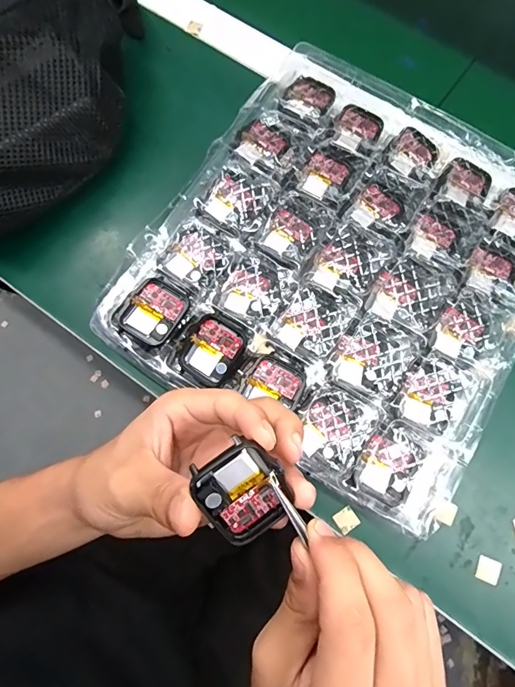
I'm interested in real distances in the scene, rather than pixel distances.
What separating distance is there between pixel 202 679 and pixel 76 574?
0.148 metres

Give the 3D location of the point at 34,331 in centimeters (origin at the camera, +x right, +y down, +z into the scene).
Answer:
(-57.4, -3.3, 108.2)

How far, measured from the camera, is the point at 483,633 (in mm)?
279

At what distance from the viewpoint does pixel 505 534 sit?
0.290 m

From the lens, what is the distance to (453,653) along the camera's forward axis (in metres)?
0.898

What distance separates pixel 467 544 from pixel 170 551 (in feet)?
0.911

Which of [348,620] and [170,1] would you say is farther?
[170,1]

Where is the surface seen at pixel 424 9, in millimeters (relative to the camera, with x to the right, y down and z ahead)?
(421, -844, 969)

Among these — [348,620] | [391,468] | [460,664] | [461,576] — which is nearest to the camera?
[348,620]

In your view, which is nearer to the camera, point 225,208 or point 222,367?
point 222,367

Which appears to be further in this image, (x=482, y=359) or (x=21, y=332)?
(x=21, y=332)

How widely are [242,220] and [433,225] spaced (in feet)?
0.464

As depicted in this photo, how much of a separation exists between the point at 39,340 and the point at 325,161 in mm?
990

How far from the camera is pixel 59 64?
12.20 inches

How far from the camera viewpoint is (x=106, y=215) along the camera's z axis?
373mm

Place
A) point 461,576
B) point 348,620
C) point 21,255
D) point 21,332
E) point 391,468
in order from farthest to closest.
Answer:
point 21,332 → point 21,255 → point 461,576 → point 391,468 → point 348,620

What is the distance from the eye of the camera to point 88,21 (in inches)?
13.11

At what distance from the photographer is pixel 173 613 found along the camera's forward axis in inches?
15.79

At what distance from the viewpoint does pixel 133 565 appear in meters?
0.405

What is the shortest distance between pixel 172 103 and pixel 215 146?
13.0 cm

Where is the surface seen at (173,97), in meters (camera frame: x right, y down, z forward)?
(-0.083, -0.246, 0.400)

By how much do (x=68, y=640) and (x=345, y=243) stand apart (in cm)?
38.0

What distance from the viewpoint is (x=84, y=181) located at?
355 millimetres
